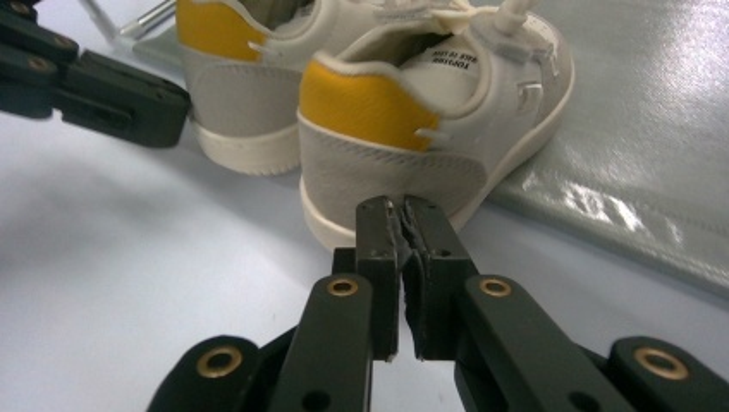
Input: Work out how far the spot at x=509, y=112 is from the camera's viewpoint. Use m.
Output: 0.097 m.
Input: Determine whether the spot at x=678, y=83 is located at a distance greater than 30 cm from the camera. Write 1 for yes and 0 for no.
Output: 0
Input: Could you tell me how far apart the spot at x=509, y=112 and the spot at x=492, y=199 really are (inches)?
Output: 2.9 in.
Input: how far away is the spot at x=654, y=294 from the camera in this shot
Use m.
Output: 0.134 m.
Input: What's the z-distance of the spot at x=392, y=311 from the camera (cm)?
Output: 7.6 cm.
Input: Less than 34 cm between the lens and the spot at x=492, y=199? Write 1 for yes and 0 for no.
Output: 1
